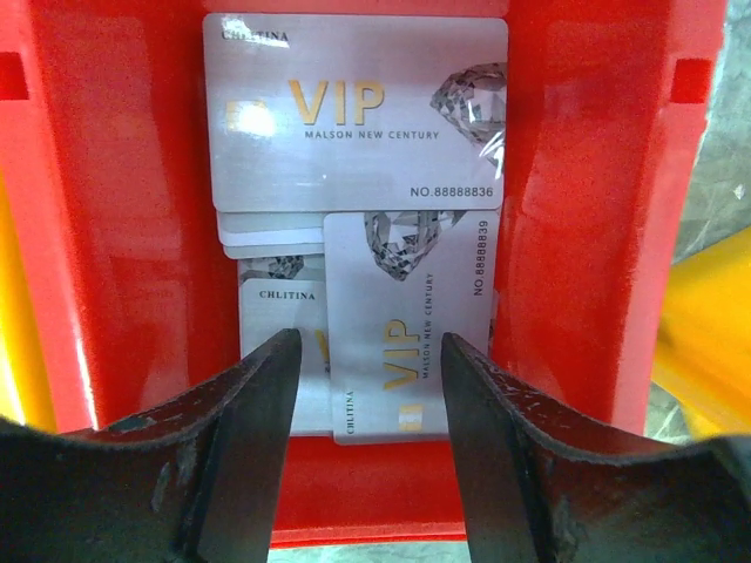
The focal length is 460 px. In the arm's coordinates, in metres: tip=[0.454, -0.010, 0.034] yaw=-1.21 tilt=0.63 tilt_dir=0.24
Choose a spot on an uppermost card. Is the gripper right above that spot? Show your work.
Uppermost card: at (405, 318)
Where the gripper would land: (377, 338)
Error right in the image: about 0.010 m
Error up in the image: about 0.007 m
Image right, in the arm's axes = (cos(yaw), sin(yaw)) = (cos(-1.21), sin(-1.21)) = (0.353, -0.936)
Image up, in the arm's axes = (-sin(yaw), cos(yaw)) = (0.936, 0.353)
Move = error right * image right + error up * image up = 0.010 * (0.353, -0.936) + 0.007 * (0.936, 0.353) = (0.010, -0.007) m
Target = tip + move = (0.454, -0.010) + (0.010, -0.007) = (0.464, -0.017) m
Distance to move = sqrt(0.010^2 + (-0.007)^2) = 0.012 m
Lined up (within 0.02 m)? 0.012 < 0.02, so yes
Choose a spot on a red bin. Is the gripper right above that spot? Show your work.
Red bin: at (130, 211)
Where the gripper would land: (377, 338)
Error right in the image: about -0.056 m
Error up in the image: about 0.046 m
Image right, in the arm's axes = (cos(yaw), sin(yaw)) = (cos(-1.21), sin(-1.21)) = (0.353, -0.936)
Image up, in the arm's axes = (-sin(yaw), cos(yaw)) = (0.936, 0.353)
Move = error right * image right + error up * image up = -0.056 * (0.353, -0.936) + 0.046 * (0.936, 0.353) = (0.023, 0.069) m
Target = tip + move = (0.454, -0.010) + (0.023, 0.069) = (0.477, 0.059) m
Distance to move = sqrt(0.023^2 + 0.069^2) = 0.073 m
Lined up (within 0.02 m)? 0.073 >= 0.02, so no
